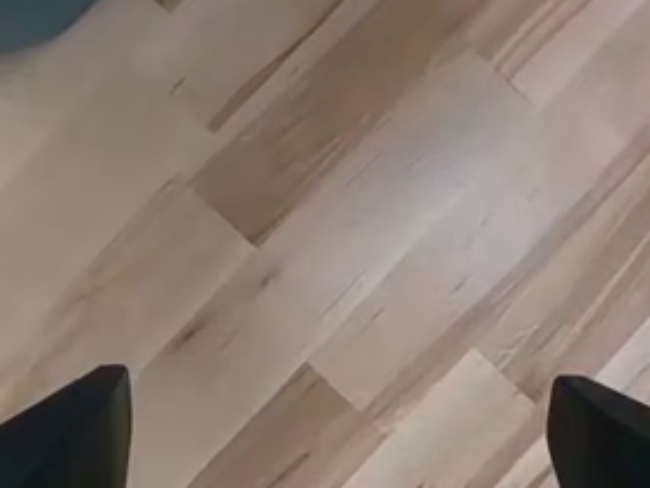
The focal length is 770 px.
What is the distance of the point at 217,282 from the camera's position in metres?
0.301

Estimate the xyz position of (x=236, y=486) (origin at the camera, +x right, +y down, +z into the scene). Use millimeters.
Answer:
(-35, 94, 295)

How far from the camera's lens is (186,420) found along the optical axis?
11.64 inches

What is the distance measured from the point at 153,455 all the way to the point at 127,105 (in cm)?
13.8

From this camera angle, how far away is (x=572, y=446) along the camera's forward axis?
99mm

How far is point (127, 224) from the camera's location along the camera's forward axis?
0.301 metres

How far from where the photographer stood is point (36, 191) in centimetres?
30.0

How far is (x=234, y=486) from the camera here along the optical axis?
0.295 m

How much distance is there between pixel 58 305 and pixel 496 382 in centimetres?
17.4

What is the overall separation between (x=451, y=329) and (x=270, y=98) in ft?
0.381

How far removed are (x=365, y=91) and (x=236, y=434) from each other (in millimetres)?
145

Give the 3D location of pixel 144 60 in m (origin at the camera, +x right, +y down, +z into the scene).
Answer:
(-0.072, -0.073, 0.307)

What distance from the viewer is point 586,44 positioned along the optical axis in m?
0.321

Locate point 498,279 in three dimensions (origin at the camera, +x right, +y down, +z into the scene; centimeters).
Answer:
(6.9, 1.4, 30.9)

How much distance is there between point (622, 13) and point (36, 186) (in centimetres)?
24.6

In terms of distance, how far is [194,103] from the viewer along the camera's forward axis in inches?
12.10

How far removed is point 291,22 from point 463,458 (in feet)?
0.610

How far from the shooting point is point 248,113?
30.8cm
